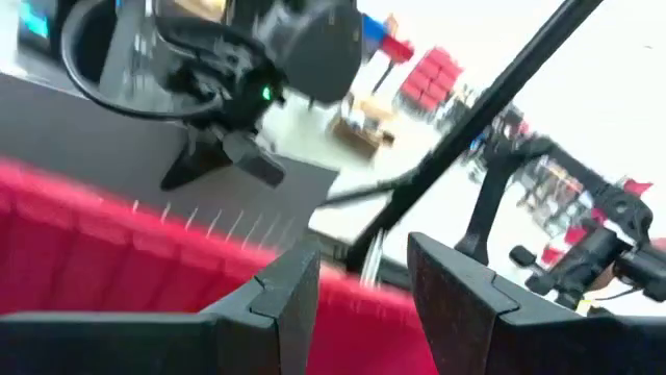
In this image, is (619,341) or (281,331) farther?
(281,331)

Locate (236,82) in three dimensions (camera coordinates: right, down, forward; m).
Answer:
(-0.080, -0.087, 0.271)

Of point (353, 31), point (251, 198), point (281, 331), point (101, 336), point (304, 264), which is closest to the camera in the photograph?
point (101, 336)

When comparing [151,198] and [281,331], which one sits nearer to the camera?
[281,331]

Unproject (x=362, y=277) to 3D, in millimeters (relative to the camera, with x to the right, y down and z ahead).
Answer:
(49, 157, 614)

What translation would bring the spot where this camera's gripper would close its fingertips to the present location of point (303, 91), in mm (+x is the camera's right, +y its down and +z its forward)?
(-35, -95, 148)

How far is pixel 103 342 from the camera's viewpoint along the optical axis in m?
0.034

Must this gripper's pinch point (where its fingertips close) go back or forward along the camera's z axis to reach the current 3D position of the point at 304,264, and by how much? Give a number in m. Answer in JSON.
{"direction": "back", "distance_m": 0.030}

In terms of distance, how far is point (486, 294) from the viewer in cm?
6.5

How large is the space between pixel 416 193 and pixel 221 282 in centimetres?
42.9

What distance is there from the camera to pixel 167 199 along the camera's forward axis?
0.345m

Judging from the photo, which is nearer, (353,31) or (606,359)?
(606,359)

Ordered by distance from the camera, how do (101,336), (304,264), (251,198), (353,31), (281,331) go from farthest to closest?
(251,198) > (353,31) > (304,264) > (281,331) > (101,336)

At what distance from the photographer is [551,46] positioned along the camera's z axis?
0.484 m

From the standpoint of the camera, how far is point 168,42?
0.259 m

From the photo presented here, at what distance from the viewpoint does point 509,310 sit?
0.192 feet

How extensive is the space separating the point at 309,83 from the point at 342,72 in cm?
2.9

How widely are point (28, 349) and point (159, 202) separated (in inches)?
13.59

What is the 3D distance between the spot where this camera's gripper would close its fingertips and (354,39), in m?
0.200

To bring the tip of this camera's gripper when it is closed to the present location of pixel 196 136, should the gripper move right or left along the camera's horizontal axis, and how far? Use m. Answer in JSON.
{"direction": "left", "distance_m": 0.137}

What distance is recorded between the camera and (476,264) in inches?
3.13

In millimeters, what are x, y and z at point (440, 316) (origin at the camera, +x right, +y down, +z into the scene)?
(25, 30, 80)

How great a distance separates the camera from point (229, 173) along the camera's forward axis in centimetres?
34.8

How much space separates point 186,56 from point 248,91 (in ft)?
0.172

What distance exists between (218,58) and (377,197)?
0.417 m

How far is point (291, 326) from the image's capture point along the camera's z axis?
6.5 centimetres

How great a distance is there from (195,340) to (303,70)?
0.794ft
